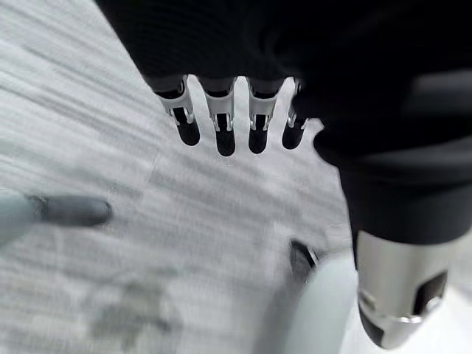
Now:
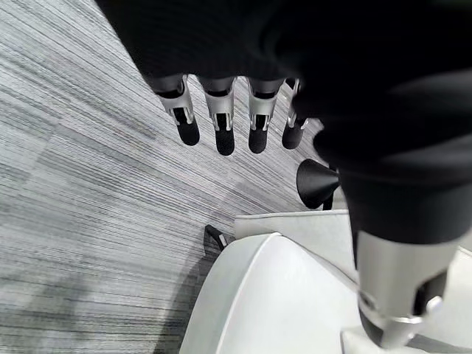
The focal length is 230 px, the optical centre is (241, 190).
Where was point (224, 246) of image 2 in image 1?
[316, 262]
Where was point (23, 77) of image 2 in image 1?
[134, 108]
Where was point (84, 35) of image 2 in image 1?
hidden
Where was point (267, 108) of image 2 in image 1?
on the gripper
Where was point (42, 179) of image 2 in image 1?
[152, 196]
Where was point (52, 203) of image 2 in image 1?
[160, 217]
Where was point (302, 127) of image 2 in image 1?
on the gripper
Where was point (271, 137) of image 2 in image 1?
hidden
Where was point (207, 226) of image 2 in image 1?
[293, 239]
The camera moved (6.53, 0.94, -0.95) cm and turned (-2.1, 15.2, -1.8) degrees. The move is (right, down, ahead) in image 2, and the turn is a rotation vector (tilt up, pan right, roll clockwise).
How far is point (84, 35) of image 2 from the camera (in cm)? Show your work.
In image 1: hidden, so can't triangulate
Depth by eye ≈ 54.0 cm
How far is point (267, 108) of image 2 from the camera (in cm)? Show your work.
In image 1: it moves with the camera, so can't triangulate
Depth by eye ≈ 15.0 cm
